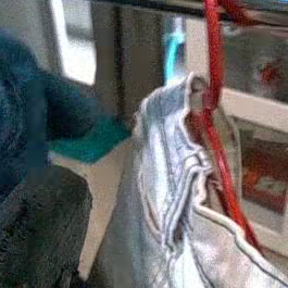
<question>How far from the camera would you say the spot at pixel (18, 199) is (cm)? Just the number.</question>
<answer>7.9</answer>
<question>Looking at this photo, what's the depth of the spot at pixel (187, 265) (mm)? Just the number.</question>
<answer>176</answer>
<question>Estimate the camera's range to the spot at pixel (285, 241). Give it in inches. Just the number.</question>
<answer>42.4</answer>
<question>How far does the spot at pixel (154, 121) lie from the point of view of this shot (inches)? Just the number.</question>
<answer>9.3</answer>
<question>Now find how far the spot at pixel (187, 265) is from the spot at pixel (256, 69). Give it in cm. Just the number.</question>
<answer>90.0</answer>
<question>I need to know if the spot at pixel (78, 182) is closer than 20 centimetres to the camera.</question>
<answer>yes</answer>
